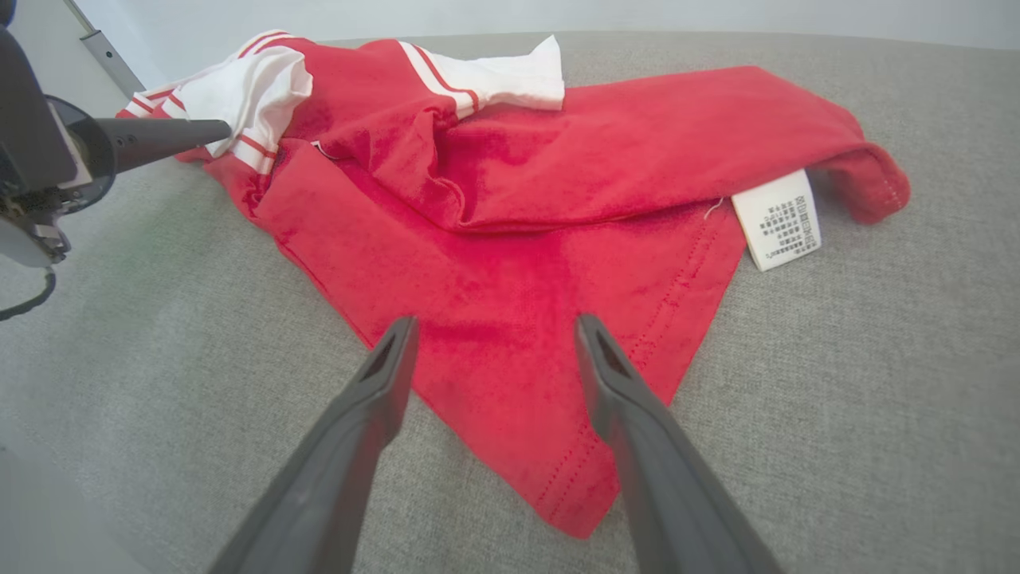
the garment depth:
0.161 m
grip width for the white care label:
0.027 m
